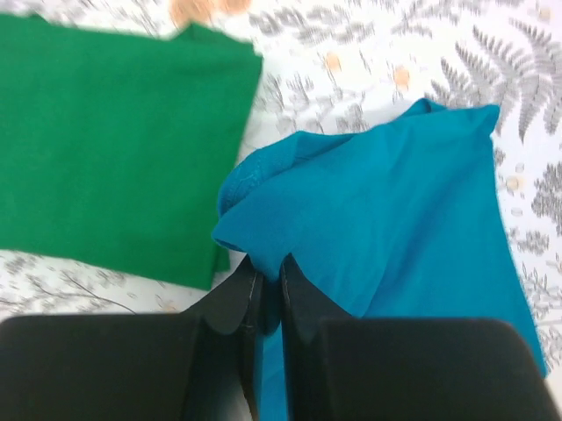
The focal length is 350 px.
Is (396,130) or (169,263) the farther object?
(169,263)

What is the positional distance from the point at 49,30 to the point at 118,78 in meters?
0.081

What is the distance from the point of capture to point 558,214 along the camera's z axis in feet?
0.850

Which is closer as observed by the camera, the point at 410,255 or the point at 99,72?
the point at 410,255

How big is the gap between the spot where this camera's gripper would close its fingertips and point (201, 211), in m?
0.135

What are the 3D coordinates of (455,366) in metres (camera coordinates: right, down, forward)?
(0.016, 0.013, 0.030)

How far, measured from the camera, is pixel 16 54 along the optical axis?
0.295m

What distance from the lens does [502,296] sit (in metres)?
0.247

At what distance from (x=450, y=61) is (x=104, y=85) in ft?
0.942

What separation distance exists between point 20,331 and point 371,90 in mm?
294

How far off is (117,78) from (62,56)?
0.055m

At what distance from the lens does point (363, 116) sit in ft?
0.922

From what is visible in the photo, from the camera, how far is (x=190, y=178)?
274 millimetres

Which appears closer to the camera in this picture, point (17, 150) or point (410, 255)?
point (410, 255)

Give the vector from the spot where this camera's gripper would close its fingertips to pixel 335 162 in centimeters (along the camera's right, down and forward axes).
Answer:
(3.8, -4.8, 5.6)

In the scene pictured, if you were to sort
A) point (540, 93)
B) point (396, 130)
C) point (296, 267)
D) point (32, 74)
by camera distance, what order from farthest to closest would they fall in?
1. point (32, 74)
2. point (540, 93)
3. point (396, 130)
4. point (296, 267)

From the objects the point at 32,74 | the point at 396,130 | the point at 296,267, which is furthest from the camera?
the point at 32,74

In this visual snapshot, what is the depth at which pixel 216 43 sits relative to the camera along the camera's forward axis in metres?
0.283

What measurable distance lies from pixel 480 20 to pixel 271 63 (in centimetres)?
17.5

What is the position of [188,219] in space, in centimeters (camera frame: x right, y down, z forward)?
(-6.7, 0.5, 27.1)

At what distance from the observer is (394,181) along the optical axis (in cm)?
23.5

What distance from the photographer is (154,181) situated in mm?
276

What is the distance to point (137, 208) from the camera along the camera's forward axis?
0.274m

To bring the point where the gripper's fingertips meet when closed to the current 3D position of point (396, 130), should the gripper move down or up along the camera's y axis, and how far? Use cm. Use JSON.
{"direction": "up", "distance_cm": 7.6}

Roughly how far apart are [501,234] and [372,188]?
0.378 feet

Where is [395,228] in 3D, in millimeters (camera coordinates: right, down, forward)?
(84, 10, 238)

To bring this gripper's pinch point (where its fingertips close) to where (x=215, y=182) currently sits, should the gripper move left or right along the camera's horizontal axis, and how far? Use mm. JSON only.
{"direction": "left", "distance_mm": 45}
